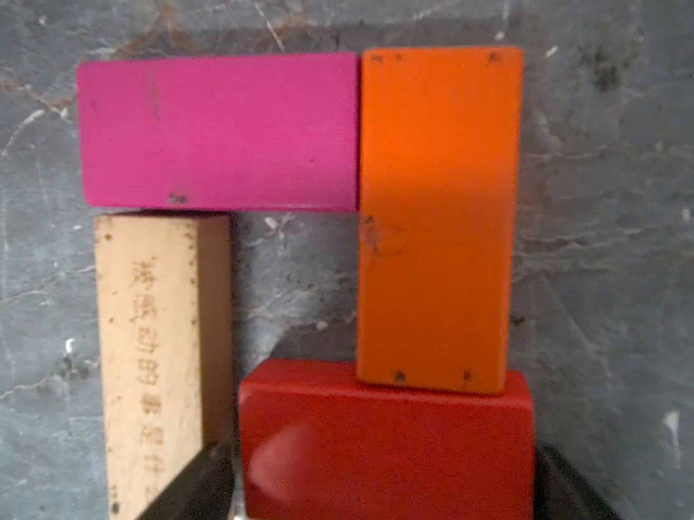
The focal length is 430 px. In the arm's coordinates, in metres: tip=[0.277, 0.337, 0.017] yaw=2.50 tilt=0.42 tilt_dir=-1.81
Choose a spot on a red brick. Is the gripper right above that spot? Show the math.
Red brick: at (386, 454)
Where the gripper would land: (388, 465)
Offset right in the picture ≈ 0.000 m
Offset up in the picture ≈ 0.008 m
Picture right, in the arm's axes = (cos(yaw), sin(yaw)) = (cos(2.50), sin(2.50)) = (-0.801, 0.598)
Picture up, in the arm's axes = (-sin(yaw), cos(yaw)) = (-0.598, -0.801)
Move = offset right × picture right + offset up × picture up = 0.000 × (-0.801, 0.598) + 0.008 × (-0.598, -0.801) = (-0.005, -0.006) m
Target = tip + move = (0.277, 0.337) + (-0.005, -0.006) = (0.272, 0.331) m
Length of the move = √((-0.005)² + (-0.006)²) = 0.008 m
Lined up (within 0.02 m)? 0.008 < 0.02, so yes
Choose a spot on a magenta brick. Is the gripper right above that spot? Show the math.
Magenta brick: at (220, 133)
Where the gripper would land: (388, 465)
Offset right in the picture ≈ -0.033 m
Offset up in the picture ≈ 0.068 m
Picture right, in the arm's axes = (cos(yaw), sin(yaw)) = (cos(2.50), sin(2.50)) = (-0.801, 0.598)
Picture up, in the arm's axes = (-sin(yaw), cos(yaw)) = (-0.598, -0.801)
Move = offset right × picture right + offset up × picture up = -0.033 × (-0.801, 0.598) + 0.068 × (-0.598, -0.801) = (-0.014, -0.074) m
Target = tip + move = (0.277, 0.337) + (-0.014, -0.074) = (0.263, 0.263) m
Length of the move = √((-0.014)² + (-0.074)²) = 0.075 m
Lined up (within 0.02 m)? 0.075 ≥ 0.02, so no
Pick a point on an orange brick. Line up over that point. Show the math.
Orange brick: at (438, 216)
Where the gripper would land: (388, 465)
Offset right in the picture ≈ 0.011 m
Offset up in the picture ≈ 0.053 m
Picture right, in the arm's axes = (cos(yaw), sin(yaw)) = (cos(2.50), sin(2.50)) = (-0.801, 0.598)
Picture up, in the arm's axes = (-sin(yaw), cos(yaw)) = (-0.598, -0.801)
Move = offset right × picture right + offset up × picture up = 0.011 × (-0.801, 0.598) + 0.053 × (-0.598, -0.801) = (-0.041, -0.036) m
Target = tip + move = (0.277, 0.337) + (-0.041, -0.036) = (0.236, 0.301) m
Length of the move = √((-0.041)² + (-0.036)²) = 0.055 m
Lined up before the move (within 0.02 m)? 0.055 ≥ 0.02, so no
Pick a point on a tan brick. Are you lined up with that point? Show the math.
Tan brick: at (156, 355)
Where the gripper would land: (388, 465)
Offset right in the picture ≈ -0.050 m
Offset up in the picture ≈ 0.024 m
Picture right, in the arm's axes = (cos(yaw), sin(yaw)) = (cos(2.50), sin(2.50)) = (-0.801, 0.598)
Picture up, in the arm's axes = (-sin(yaw), cos(yaw)) = (-0.598, -0.801)
Move = offset right × picture right + offset up × picture up = -0.050 × (-0.801, 0.598) + 0.024 × (-0.598, -0.801) = (0.026, -0.049) m
Target = tip + move = (0.277, 0.337) + (0.026, -0.049) = (0.303, 0.288) m
Length of the move = √(0.026² + (-0.049)²) = 0.055 m
Lined up (within 0.02 m)? 0.055 ≥ 0.02, so no
